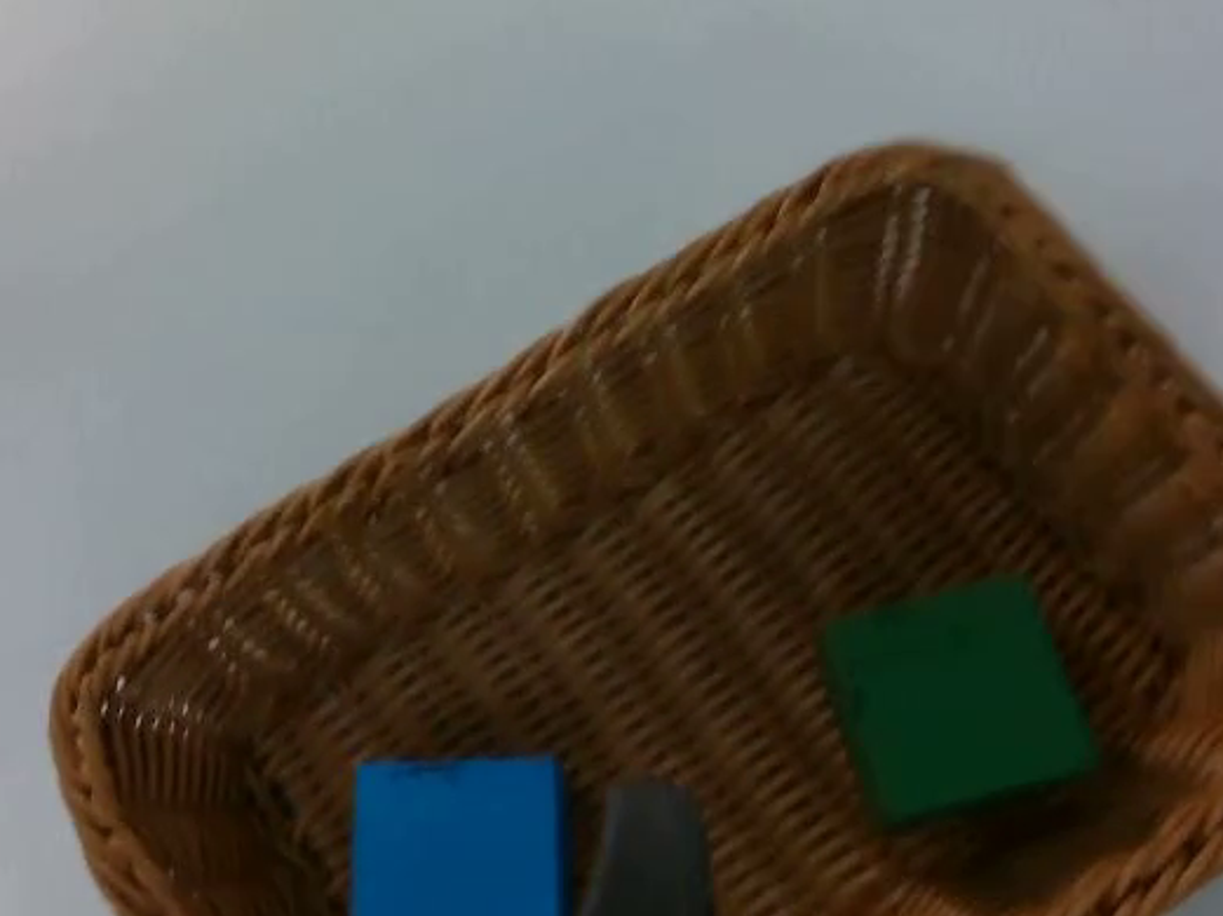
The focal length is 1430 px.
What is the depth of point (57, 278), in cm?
47.5
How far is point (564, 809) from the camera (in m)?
0.36
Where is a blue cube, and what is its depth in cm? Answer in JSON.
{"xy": [461, 865], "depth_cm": 34.2}
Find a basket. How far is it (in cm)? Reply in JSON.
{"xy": [480, 435], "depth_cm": 37.5}
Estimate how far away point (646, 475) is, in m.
0.42
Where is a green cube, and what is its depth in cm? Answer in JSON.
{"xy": [951, 694], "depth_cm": 34.1}
